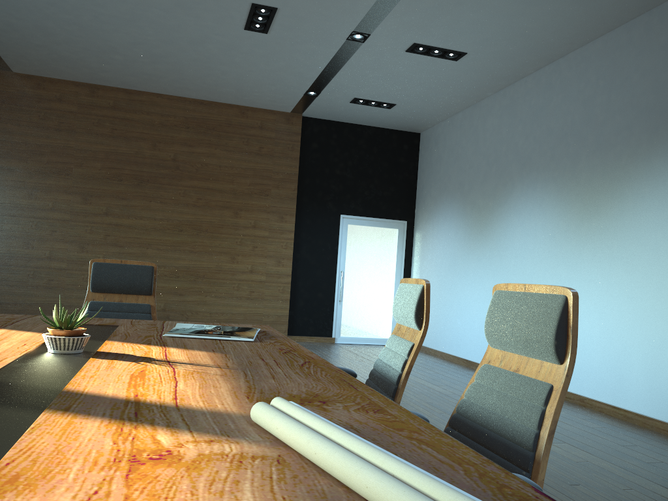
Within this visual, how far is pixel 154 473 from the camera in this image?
2.78 ft

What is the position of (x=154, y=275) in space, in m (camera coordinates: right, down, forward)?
(-1.12, -0.01, 3.61)

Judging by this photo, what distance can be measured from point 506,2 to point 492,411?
187 inches

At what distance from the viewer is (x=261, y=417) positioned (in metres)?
1.11

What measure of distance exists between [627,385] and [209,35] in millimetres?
5615

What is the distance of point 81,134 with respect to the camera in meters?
8.49

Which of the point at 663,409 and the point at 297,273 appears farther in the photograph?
the point at 297,273

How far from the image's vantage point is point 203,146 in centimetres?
897

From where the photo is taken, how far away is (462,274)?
827 cm

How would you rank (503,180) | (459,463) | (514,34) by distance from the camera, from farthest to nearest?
(503,180)
(514,34)
(459,463)

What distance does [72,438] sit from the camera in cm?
99

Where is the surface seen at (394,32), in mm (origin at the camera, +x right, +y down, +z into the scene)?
(635, -2569, 6078)

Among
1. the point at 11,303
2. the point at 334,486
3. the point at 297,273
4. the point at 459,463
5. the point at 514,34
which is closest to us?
the point at 334,486

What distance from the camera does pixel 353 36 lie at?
247 inches

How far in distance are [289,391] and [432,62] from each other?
6158mm

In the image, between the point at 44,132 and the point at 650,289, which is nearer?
the point at 650,289

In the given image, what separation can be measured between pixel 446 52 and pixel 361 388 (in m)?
5.78

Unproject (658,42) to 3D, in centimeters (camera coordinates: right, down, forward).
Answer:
(287, -208, 512)

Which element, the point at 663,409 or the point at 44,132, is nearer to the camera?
the point at 663,409

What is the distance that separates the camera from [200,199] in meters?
8.97

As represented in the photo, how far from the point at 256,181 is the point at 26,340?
287 inches

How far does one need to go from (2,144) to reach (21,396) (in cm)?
830

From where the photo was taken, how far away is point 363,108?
885cm
